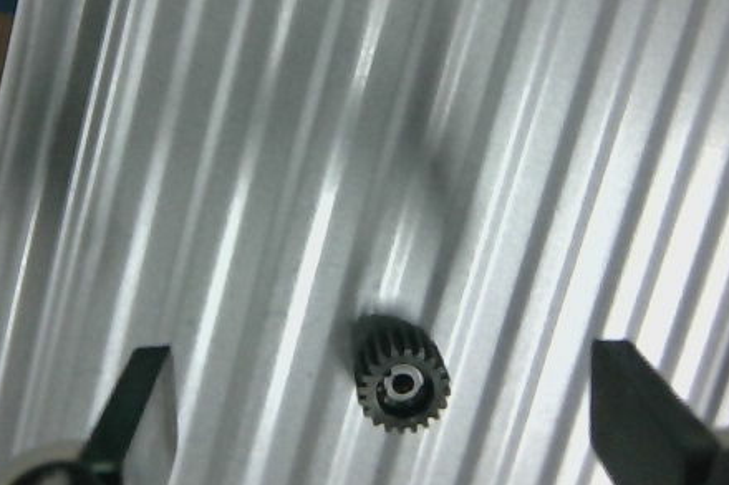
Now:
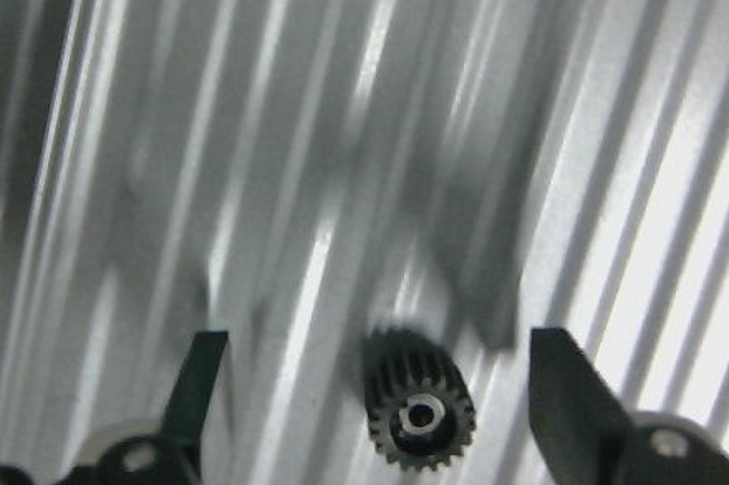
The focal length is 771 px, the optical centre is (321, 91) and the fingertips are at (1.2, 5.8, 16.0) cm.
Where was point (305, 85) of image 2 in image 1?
[304, 96]
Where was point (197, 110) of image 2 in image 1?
[212, 116]
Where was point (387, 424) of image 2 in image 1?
[374, 391]
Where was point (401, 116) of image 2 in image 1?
[387, 124]
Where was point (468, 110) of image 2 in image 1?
[443, 118]
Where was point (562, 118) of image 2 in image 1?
[523, 125]
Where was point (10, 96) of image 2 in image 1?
[50, 106]
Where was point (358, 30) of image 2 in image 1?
[350, 49]
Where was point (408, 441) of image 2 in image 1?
[391, 405]
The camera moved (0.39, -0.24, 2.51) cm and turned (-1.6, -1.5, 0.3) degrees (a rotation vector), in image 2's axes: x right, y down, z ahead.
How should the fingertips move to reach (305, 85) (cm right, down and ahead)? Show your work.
Match in image 1: (304, 96)
Lens distortion: small
With the camera's turn undone = (304, 96) rotated by (1.6, 1.5, -0.3) degrees = (324, 75)
Disparity in x = 324 - 305 = 19 px
Pixels from centre = 324 - 321 = 3 px
Depth = (focal length × move right - pixels from centre × move ahead) / disparity = (771 × 0.39 - 3 × 2.51) / 19 = (300.69 - 7.53) / 19 = 293.16 / 19 = 15.4 cm
Right of the camera = (x - centre x) × depth / focal length = (305 - 321) × 15.4 / 771 = -0.3 cm
Down from the camera = (y - centre y) × depth / focal length = (85 - 91) × 15.4 / 771 = -0.1 cm
From the fingertips = (right, down, depth) - fingertips = (-0.3, -0.1, 15.4) - (1.2, 5.8, 16.0) = (-1.5, -5.9, -0.6) cm
Between the fingers? no
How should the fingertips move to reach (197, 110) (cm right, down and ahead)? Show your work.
Match in image 1: (212, 116)
Lens distortion: small
With the camera's turn undone = (212, 116) rotated by (1.6, 1.5, -0.3) degrees = (233, 95)
Disparity in x = 233 - 197 = 36 px
Pixels from centre = 233 - 321 = -88 px
Depth = (focal length × move right - pixels from centre × move ahead) / disparity = (771 × 0.39 - (-88) × 2.51) / 36 = (300.69 - (-220.88)) / 36 = 521.57 / 36 = 14.5 cm
Right of the camera = (x - centre x) × depth / focal length = (197 - 321) × 14.5 / 771 = -2.3 cm
Down from the camera = (y - centre y) × depth / focal length = (110 - 91) × 14.5 / 771 = 0.4 cm
From the fingertips = (right, down, depth) - fingertips = (-2.3, 0.4, 14.5) - (1.2, 5.8, 16.0) = (-3.5, -5.4, -1.5) cm
Between the fingers? no
